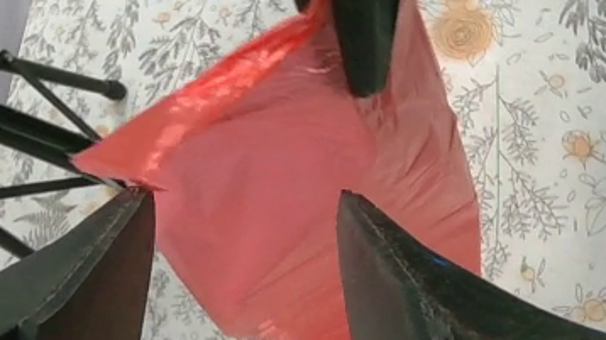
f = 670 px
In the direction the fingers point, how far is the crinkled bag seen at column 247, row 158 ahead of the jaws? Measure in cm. 0.9 cm
